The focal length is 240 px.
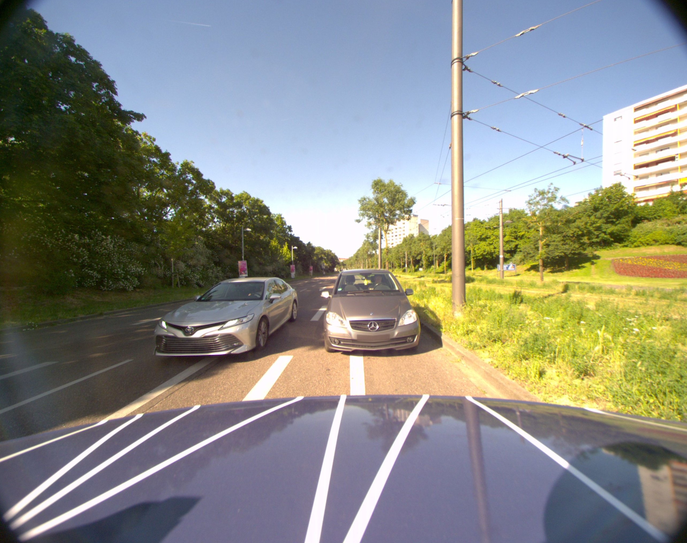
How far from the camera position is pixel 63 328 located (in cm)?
848

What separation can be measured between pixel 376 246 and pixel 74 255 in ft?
83.6

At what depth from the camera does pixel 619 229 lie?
34.1m

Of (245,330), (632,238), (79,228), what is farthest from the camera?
(632,238)

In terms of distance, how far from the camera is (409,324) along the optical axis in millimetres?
4465

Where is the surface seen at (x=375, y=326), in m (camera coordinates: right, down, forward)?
(0.53, 0.93, 4.07)

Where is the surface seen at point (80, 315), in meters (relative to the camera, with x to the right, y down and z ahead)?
(-10.48, 1.75, 9.71)

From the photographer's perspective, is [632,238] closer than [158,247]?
No

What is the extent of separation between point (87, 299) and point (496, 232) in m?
56.4

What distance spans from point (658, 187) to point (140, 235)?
99300 millimetres

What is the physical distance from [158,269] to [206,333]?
1984cm

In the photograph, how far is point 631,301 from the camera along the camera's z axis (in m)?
11.1

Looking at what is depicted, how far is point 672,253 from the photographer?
99.6 feet

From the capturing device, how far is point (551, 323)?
17.4 feet

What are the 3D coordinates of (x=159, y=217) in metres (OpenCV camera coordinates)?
(-15.45, -4.52, 20.54)

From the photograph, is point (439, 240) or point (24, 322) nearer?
point (24, 322)

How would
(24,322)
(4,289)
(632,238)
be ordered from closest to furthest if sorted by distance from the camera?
1. (24,322)
2. (4,289)
3. (632,238)

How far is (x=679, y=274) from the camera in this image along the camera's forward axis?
82.2ft

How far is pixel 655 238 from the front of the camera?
108 feet

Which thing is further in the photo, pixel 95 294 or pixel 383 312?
pixel 95 294

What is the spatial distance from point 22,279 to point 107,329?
8283mm

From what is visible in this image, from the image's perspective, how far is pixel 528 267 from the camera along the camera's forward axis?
4155 centimetres

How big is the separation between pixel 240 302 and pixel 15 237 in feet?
44.1
